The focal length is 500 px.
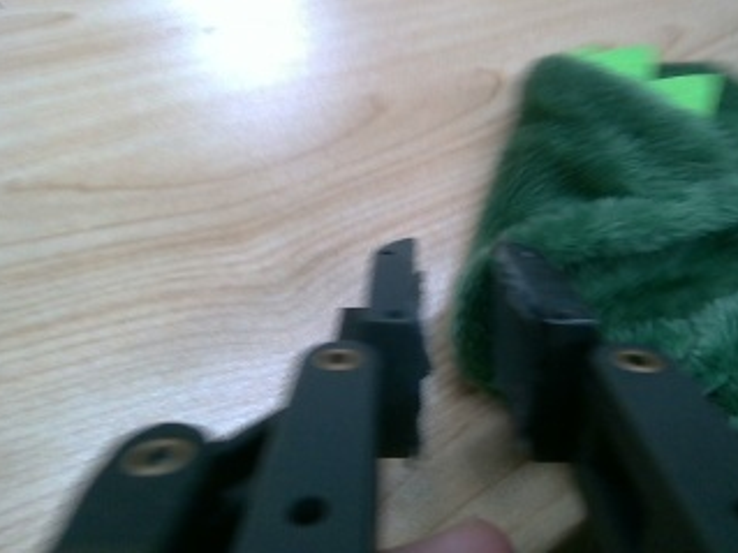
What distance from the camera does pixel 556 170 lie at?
0.395 ft

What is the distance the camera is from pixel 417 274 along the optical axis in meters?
0.093

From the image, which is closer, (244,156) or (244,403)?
(244,403)

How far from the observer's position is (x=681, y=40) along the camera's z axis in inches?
7.27

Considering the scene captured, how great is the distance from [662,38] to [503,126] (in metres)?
0.089

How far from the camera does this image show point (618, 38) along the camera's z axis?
0.593ft

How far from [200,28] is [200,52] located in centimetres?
1.1

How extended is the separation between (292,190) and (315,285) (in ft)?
0.094

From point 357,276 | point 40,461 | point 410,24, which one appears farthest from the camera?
point 410,24

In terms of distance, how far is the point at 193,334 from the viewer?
114 mm

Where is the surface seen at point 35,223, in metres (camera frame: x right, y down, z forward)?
(-0.078, -0.013, 0.123)

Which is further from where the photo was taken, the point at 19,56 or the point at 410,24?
the point at 410,24

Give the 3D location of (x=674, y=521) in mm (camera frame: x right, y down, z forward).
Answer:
(30, 24, 47)

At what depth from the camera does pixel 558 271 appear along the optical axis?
0.089 m

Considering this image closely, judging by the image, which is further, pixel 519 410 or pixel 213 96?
pixel 213 96

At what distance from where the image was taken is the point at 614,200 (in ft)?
0.354

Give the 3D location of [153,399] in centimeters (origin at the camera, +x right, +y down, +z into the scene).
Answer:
(-4.4, 2.5, 10.7)

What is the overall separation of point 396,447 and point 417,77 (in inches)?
4.75

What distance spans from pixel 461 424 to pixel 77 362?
0.083m

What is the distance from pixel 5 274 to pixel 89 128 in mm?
44

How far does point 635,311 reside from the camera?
0.100 m

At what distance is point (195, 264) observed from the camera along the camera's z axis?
122 millimetres

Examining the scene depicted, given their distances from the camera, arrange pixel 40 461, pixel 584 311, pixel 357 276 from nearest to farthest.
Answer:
1. pixel 584 311
2. pixel 40 461
3. pixel 357 276
